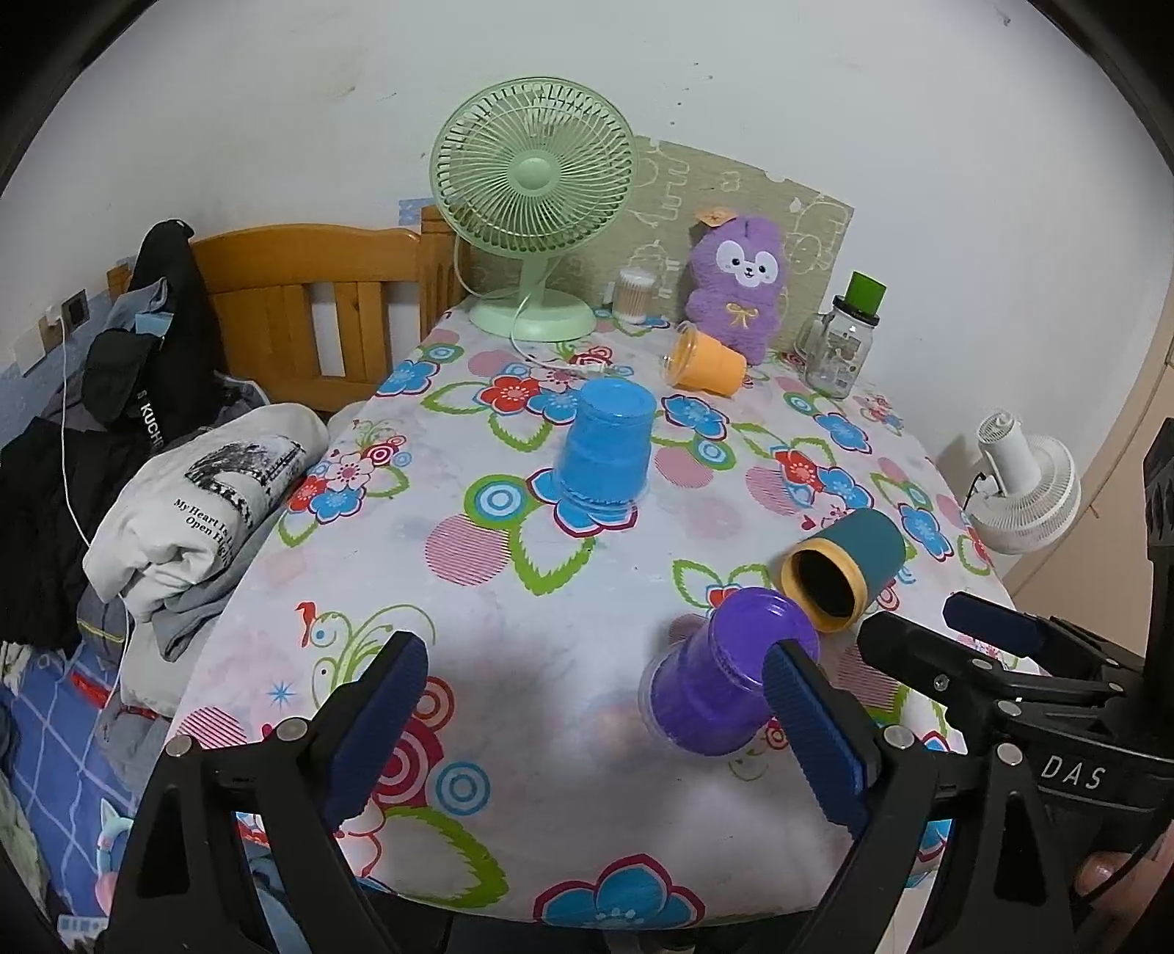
Taking its longest dimension, the blue cup at x=601, y=472 measures about 96mm.
The camera sees the blue cup at x=601, y=472 at a depth of 312mm.
Edge to edge, the blue cup at x=601, y=472 spans 61mm.
Between the white garment at x=258, y=459 and the purple cup at x=703, y=693, the nearer to the camera turns out to be the purple cup.
As far as I can tell, the orange cup at x=698, y=362 is 457mm from the camera.
